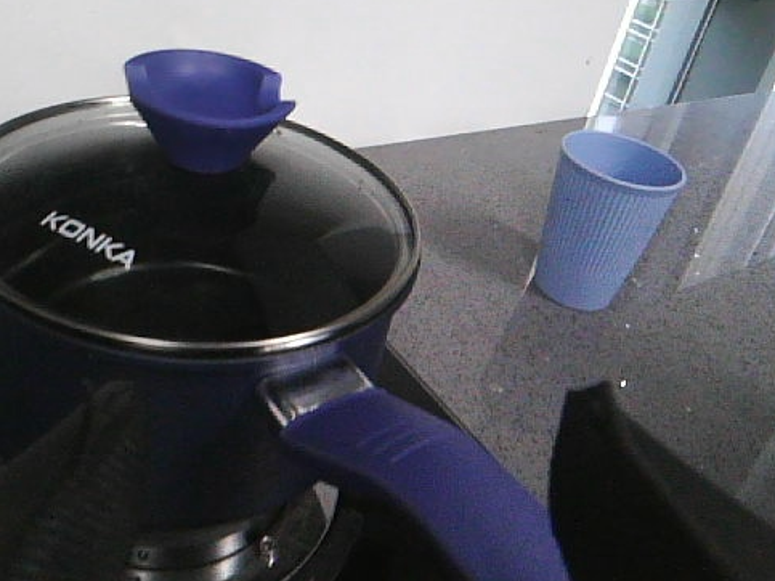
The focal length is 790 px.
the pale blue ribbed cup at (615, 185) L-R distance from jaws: Right 6.4 inches
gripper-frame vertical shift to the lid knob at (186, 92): Up 0.6 inches
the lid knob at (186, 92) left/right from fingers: Left 2.2 inches
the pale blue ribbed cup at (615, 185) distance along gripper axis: 14.1 inches
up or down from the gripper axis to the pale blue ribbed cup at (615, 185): Down
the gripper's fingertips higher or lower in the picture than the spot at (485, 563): Higher
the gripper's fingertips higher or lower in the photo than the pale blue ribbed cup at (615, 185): Lower
